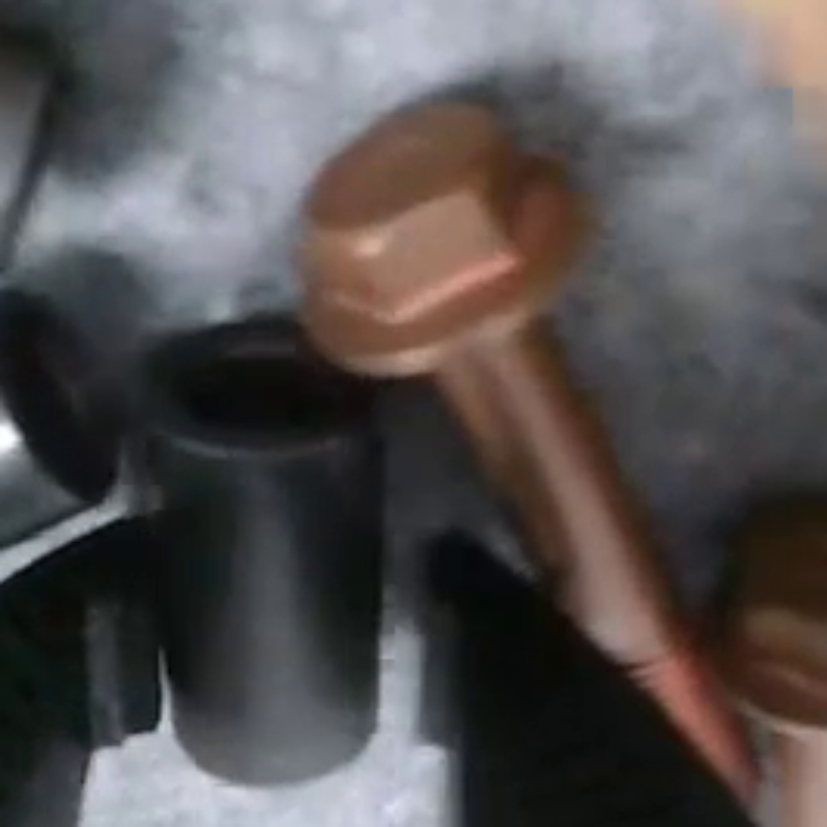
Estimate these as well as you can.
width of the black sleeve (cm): 1.6
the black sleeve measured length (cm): 3.7
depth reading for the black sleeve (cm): 9.5
